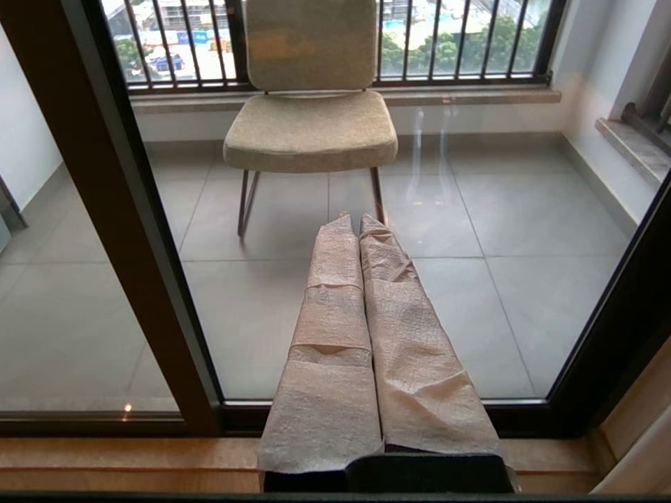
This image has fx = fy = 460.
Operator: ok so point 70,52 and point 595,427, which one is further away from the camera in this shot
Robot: point 595,427
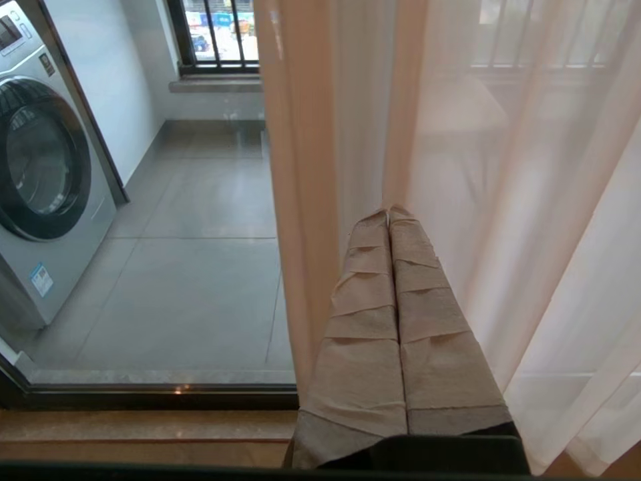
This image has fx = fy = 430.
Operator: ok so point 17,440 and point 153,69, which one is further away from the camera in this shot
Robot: point 153,69
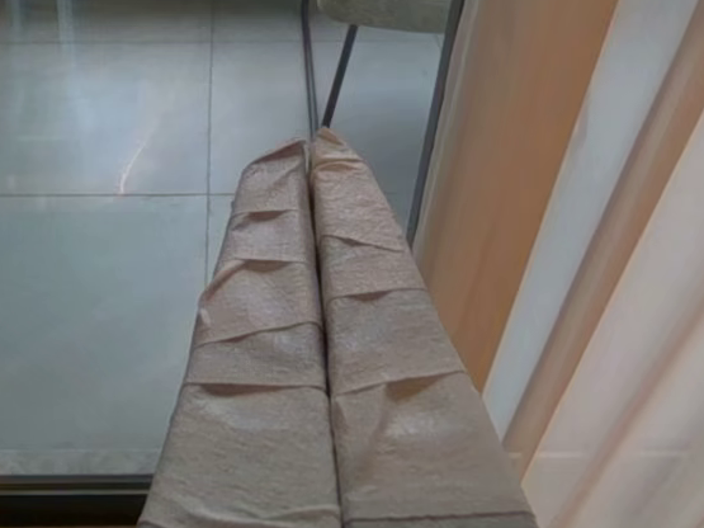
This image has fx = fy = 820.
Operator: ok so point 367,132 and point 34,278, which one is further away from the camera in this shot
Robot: point 367,132
